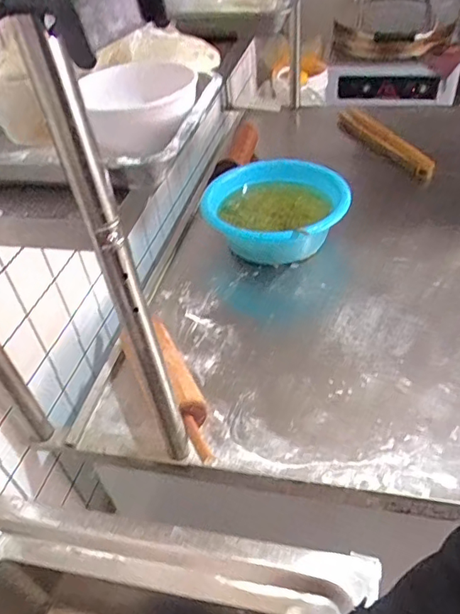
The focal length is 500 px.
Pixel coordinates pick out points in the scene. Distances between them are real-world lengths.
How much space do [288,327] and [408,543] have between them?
1.536 feet

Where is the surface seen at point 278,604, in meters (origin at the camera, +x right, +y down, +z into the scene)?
(0.054, 0.336, 0.542)

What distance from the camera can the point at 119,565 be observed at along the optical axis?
0.582m

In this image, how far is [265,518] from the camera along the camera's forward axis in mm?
835

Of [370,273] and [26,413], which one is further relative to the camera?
[370,273]

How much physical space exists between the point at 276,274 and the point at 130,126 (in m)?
0.666

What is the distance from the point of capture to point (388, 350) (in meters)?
0.965

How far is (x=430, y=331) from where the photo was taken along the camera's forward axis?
0.989 meters

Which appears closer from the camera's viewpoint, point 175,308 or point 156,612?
point 156,612

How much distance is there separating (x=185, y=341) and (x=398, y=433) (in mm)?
467

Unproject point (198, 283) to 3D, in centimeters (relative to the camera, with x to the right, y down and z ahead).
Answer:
(-7.2, -5.4, 116.7)

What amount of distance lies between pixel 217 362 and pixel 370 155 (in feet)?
3.476

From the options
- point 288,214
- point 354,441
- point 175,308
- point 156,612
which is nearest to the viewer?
point 156,612

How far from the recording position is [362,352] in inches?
38.15

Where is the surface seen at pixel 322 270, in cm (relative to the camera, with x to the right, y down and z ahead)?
(21.7, -8.6, 118.1)

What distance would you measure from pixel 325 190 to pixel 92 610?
3.271 feet

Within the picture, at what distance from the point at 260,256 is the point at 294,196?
0.244 m

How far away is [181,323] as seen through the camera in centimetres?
108.2

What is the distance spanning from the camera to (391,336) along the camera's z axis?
989 mm

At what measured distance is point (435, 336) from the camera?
97.5 centimetres

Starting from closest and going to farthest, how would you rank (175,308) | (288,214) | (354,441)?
(354,441) → (175,308) → (288,214)

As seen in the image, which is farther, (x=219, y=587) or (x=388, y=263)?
(x=388, y=263)

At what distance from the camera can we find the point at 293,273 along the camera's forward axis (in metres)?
1.187
